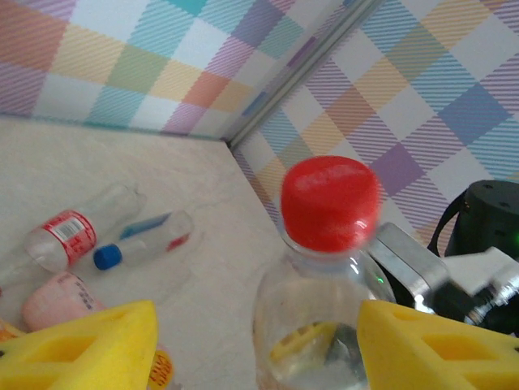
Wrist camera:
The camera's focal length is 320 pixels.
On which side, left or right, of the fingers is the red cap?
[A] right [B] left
[A] right
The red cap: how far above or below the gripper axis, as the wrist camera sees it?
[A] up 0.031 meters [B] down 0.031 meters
[A] up 0.031 meters
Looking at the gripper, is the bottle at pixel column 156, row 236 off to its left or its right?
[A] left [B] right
[A] left
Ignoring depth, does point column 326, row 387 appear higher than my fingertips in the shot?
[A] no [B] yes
[A] no
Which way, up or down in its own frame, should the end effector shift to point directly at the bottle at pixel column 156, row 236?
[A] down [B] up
[A] down
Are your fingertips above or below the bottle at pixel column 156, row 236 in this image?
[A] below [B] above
[A] below
